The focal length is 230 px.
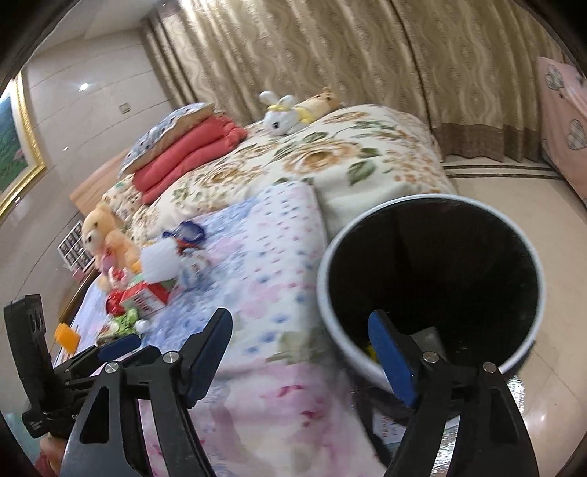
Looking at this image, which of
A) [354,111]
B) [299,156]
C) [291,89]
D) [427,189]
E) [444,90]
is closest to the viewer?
[427,189]

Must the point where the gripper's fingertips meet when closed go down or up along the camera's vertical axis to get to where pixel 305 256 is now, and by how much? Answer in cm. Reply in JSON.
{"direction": "up", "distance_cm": 3.1}

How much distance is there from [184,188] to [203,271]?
548 millimetres

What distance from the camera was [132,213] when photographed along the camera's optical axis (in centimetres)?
104.4

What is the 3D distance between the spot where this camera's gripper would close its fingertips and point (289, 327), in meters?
0.082

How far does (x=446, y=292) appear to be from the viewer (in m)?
0.244

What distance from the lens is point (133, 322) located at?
27.5 cm

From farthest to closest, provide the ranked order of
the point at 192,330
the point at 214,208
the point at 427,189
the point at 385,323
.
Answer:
the point at 214,208 → the point at 427,189 → the point at 192,330 → the point at 385,323

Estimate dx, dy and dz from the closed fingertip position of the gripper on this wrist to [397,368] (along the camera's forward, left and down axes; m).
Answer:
(-0.049, -0.041, 0.013)

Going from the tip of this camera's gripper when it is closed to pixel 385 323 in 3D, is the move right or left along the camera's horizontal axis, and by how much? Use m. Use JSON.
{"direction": "right", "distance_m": 0.044}

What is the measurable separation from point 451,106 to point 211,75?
5.629ft

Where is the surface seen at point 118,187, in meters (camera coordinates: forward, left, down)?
(1.011, 1.090, -0.391)

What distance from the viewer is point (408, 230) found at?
0.789ft

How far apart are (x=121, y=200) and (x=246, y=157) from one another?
93.4 cm

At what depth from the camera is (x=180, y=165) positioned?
2.865ft

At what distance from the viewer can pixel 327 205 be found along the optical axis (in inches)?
17.64

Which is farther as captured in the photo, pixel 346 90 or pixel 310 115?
pixel 346 90

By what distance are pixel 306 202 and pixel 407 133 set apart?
43.4 cm

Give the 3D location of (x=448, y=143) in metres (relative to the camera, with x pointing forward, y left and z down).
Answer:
(1.140, -1.008, -0.726)

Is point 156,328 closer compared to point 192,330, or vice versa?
point 192,330

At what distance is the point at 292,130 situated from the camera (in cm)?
74.2

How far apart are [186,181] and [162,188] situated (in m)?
0.232

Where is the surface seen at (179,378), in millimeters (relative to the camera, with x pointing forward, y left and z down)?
(63, 42, 45)

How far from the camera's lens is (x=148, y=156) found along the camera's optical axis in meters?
0.830

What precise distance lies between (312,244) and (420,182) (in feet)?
0.823

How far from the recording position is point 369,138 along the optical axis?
1.522ft

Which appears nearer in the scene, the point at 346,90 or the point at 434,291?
the point at 434,291
